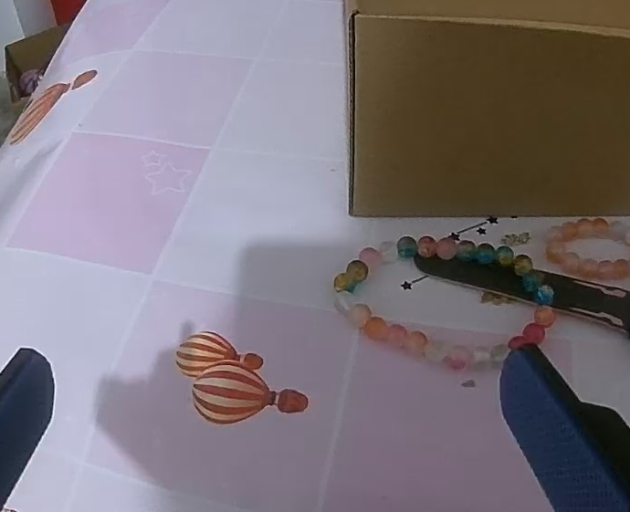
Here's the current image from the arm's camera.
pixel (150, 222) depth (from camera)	29.8 cm
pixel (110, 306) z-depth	26.5 cm
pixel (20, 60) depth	120.6 cm
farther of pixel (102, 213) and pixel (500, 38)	pixel (102, 213)
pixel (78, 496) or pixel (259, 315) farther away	pixel (259, 315)
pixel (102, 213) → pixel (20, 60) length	118.6 cm
